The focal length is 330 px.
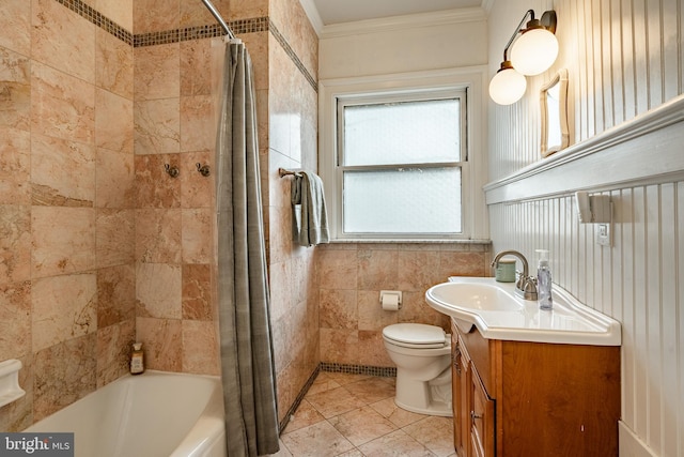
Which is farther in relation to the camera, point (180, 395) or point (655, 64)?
point (180, 395)

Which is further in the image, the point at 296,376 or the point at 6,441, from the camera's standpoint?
the point at 296,376

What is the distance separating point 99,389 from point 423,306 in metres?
1.99

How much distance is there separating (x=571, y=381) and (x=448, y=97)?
2.20 metres

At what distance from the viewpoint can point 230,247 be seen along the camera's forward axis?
1.44 metres

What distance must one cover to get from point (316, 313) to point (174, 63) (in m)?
1.87

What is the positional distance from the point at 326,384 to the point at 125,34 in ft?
8.20

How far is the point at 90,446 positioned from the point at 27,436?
0.31m

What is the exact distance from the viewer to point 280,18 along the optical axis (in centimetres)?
187

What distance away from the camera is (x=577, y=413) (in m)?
0.90

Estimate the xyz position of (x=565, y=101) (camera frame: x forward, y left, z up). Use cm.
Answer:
(121, -82, 47)

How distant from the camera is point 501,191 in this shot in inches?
78.6

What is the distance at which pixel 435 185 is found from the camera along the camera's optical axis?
2598 mm

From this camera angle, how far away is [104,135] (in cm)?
164

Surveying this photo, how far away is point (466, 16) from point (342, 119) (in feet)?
3.81

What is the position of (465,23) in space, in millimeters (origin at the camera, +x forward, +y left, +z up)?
(2436, -913, 1518)

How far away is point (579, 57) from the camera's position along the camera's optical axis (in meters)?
1.13

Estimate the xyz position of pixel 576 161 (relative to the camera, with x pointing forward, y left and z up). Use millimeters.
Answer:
(1084, -772, 222)

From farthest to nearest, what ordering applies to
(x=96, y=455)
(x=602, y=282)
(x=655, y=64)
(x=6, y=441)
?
1. (x=96, y=455)
2. (x=6, y=441)
3. (x=602, y=282)
4. (x=655, y=64)

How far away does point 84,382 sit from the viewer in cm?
153

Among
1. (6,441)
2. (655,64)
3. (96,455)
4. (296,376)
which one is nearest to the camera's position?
(655,64)

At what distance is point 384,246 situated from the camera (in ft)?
8.25

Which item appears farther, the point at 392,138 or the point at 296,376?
the point at 392,138
